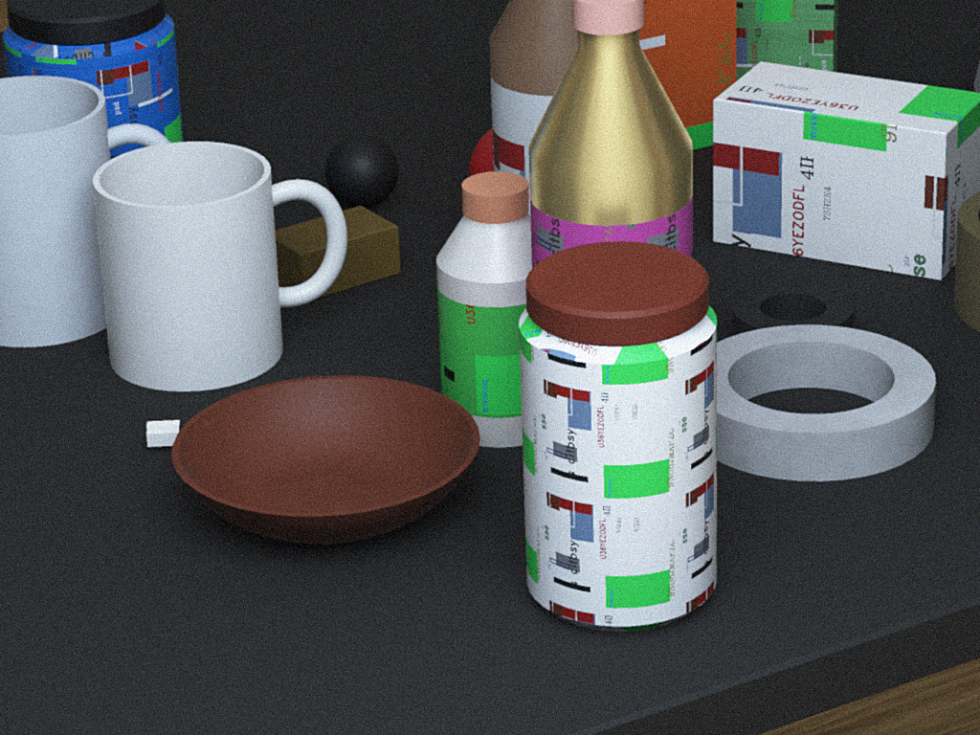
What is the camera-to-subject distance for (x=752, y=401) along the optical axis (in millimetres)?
1415

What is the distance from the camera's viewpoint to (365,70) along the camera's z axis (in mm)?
1838

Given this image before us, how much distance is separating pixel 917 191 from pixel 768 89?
0.099 meters

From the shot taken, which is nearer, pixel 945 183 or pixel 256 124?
pixel 945 183

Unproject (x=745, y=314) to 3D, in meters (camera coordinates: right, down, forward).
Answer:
(0.123, -0.026, 1.457)

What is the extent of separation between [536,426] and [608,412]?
0.037 m

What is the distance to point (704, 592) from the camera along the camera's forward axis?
1236mm

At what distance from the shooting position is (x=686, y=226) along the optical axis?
128.9 centimetres

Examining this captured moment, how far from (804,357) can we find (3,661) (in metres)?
0.415

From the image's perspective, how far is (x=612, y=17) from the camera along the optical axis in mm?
1249

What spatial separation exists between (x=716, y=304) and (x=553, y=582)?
323 millimetres

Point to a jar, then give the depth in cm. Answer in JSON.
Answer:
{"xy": [619, 434], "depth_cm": 118.4}

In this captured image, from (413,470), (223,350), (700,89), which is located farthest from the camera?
(700,89)

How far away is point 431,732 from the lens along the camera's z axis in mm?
1166

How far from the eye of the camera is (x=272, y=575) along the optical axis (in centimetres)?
128.0

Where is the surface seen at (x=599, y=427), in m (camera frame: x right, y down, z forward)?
(0.043, 0.023, 1.184)

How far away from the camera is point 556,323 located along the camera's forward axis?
1.178 m

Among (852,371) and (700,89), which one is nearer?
(852,371)
